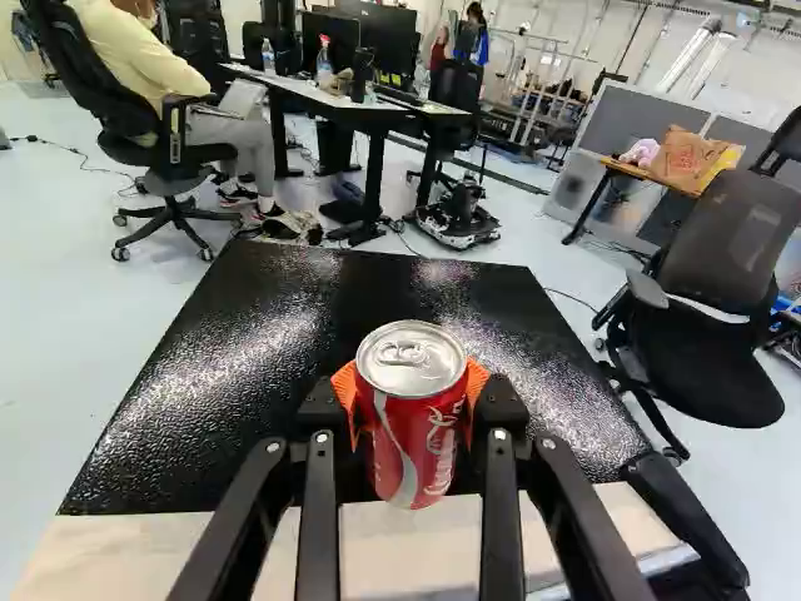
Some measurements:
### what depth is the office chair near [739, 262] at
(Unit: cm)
Maybe 101.7 centimetres.

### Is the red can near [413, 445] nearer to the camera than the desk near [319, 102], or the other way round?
The red can, it seems.

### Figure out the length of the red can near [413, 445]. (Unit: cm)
I make the red can near [413, 445] about 10.8 centimetres.

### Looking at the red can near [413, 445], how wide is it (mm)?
I'd put it at 45 millimetres.

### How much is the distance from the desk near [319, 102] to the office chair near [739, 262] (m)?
About 1.838 metres.

